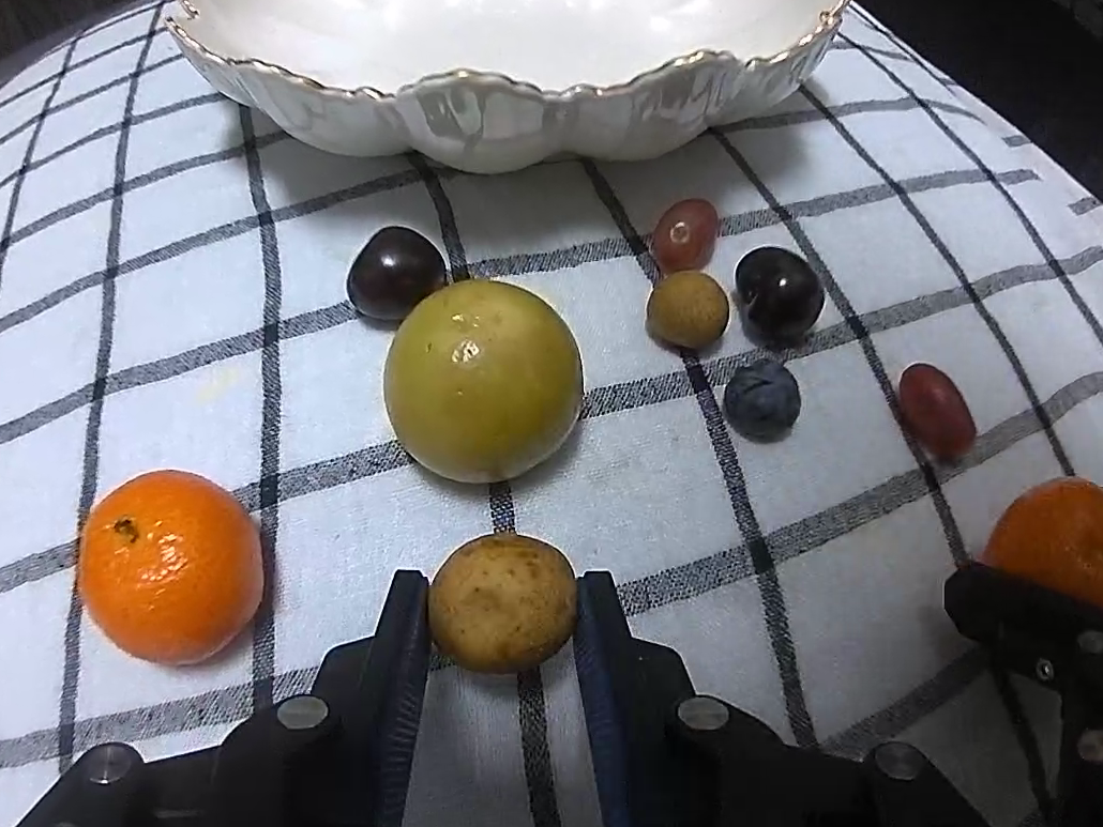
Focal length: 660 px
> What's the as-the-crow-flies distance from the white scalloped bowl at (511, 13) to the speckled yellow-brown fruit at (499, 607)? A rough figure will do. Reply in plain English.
The 3D distance between the white scalloped bowl at (511, 13) and the speckled yellow-brown fruit at (499, 607) comes to 0.29 m.
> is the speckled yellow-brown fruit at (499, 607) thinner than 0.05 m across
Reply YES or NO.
YES
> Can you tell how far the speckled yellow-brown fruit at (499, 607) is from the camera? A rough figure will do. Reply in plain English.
Looking through the camera, the speckled yellow-brown fruit at (499, 607) is about 0.10 m away.
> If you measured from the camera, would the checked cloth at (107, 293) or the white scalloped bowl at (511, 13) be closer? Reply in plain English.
Weighing the checked cloth at (107, 293) against the white scalloped bowl at (511, 13) for camera distance, the nearer is the checked cloth.
